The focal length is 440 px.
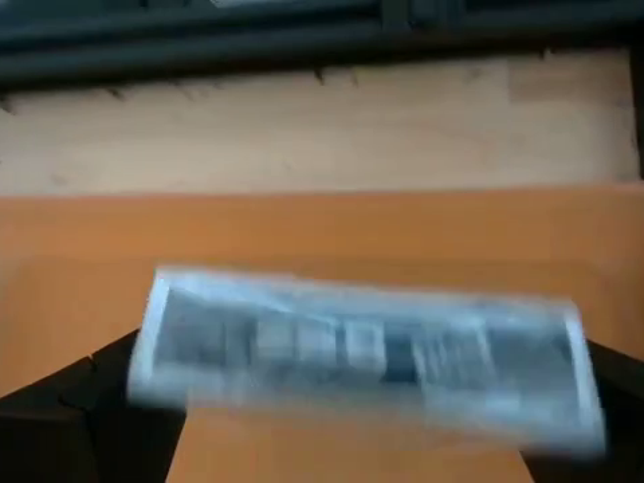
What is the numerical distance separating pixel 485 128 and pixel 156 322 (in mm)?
127

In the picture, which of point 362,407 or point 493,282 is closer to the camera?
point 362,407

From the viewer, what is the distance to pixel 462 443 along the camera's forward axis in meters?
0.15

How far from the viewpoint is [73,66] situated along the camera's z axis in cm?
16.3

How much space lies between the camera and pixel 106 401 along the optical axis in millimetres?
60

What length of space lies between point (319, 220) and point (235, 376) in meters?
0.09

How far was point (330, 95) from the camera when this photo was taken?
15.9cm

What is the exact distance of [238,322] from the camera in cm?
7.5

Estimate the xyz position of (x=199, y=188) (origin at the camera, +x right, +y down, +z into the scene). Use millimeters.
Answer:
(-47, -20, 162)

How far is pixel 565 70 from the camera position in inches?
5.96

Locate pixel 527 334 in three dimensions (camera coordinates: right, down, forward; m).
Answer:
(0.034, 0.016, 0.074)

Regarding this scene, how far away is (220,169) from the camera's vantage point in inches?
6.35

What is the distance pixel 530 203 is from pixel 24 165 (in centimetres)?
19.9

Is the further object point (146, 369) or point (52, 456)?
point (146, 369)

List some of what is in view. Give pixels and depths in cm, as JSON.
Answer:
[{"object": "flat white-edged card", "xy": [364, 352], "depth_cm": 7.5}]

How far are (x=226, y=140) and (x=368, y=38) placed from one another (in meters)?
0.06

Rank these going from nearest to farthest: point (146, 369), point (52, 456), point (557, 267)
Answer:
point (52, 456)
point (146, 369)
point (557, 267)

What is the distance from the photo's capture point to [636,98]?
0.487ft
